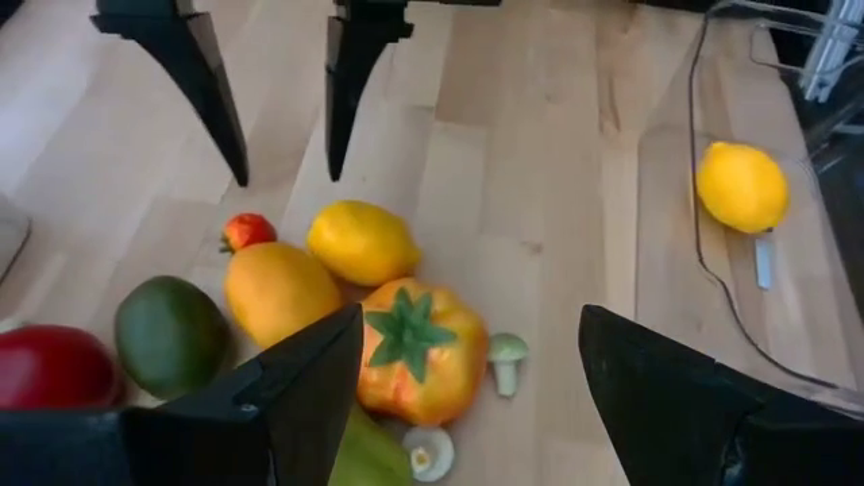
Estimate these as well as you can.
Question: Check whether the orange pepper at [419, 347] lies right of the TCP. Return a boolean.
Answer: false

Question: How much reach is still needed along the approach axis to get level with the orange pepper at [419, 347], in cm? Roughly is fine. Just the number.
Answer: 9

